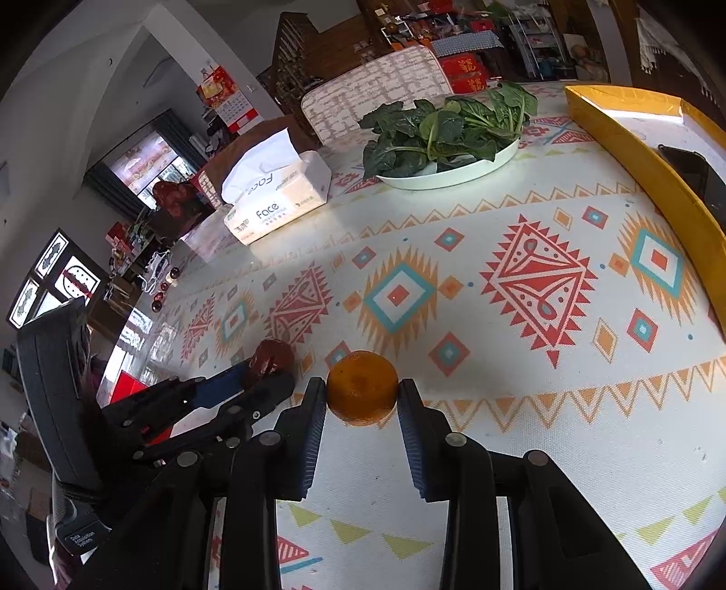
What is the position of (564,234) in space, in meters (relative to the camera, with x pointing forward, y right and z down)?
(0.139, 0.134, -0.051)

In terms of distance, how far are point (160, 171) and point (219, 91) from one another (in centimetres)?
427.5

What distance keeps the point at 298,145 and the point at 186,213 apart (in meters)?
3.191

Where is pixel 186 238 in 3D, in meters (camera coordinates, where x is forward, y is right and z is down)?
(0.749, -0.552, -0.239)

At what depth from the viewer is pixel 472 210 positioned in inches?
7.57

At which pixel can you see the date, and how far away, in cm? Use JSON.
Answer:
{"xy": [272, 356], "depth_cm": 18.0}

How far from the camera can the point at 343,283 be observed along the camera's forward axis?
0.219 meters

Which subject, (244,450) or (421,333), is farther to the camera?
(421,333)

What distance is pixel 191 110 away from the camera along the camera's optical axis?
14.444ft

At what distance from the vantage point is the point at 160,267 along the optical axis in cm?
75.1

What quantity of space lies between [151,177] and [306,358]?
6.655 metres

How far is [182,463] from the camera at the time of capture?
2.40 inches

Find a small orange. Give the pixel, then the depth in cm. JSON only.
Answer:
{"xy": [362, 387], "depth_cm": 11.0}

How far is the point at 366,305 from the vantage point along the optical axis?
0.631 ft

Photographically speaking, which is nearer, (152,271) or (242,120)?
(152,271)

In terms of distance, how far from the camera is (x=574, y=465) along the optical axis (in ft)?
0.258

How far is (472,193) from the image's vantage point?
8.02 inches

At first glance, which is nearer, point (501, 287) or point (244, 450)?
point (244, 450)

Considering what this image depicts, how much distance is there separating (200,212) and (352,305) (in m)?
3.803
